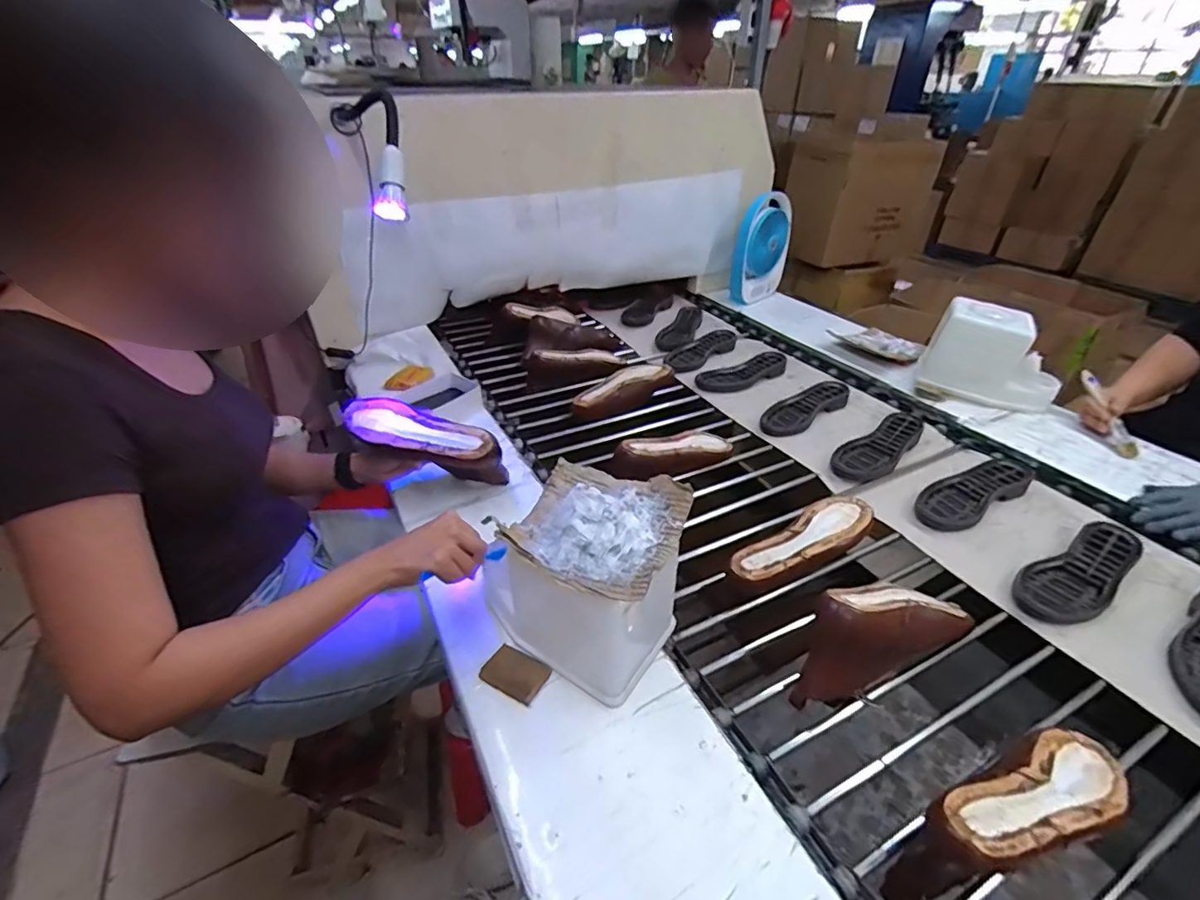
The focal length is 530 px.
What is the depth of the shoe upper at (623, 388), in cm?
116.3
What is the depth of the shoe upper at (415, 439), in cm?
81.9
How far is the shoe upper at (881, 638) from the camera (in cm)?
65.2
